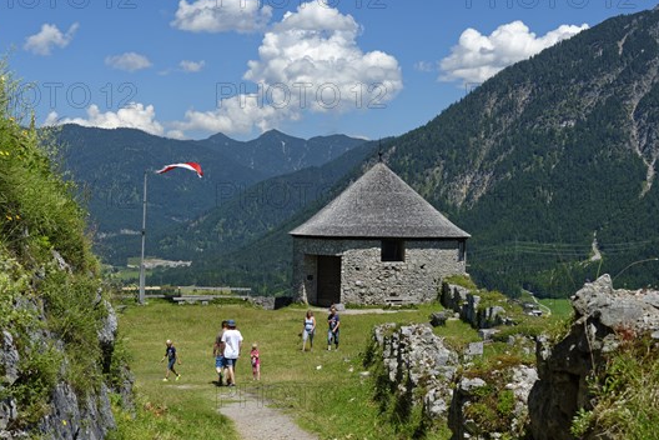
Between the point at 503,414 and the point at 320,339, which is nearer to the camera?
the point at 503,414

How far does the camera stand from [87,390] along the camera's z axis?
8.85 meters

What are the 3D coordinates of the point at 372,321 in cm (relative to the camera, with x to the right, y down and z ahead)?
(178, 419, 3085)

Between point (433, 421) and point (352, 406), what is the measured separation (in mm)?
5167

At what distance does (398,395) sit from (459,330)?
11994 mm

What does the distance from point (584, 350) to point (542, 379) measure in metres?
1.13

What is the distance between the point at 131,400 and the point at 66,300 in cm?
369

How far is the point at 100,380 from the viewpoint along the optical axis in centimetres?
961

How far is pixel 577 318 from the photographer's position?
6150 mm

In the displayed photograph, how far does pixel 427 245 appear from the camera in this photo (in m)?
37.4

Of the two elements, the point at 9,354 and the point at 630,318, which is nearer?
the point at 630,318

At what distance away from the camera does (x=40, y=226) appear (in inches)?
370

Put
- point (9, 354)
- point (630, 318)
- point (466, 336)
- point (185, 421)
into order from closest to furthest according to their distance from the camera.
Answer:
point (630, 318)
point (9, 354)
point (185, 421)
point (466, 336)

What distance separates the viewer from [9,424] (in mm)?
6326

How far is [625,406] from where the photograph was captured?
4.93 metres

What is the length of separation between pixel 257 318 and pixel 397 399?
59.5ft

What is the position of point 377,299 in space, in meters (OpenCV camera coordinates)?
(2.37, 3.90, 36.83)

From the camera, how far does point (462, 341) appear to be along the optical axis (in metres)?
18.3

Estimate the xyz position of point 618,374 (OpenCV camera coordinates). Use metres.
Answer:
(2.01, 1.07, 5.19)

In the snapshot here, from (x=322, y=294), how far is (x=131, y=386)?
27457 millimetres

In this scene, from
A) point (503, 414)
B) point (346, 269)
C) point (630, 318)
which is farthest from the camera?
point (346, 269)

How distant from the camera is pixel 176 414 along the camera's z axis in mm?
14128

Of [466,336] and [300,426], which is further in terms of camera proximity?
[466,336]
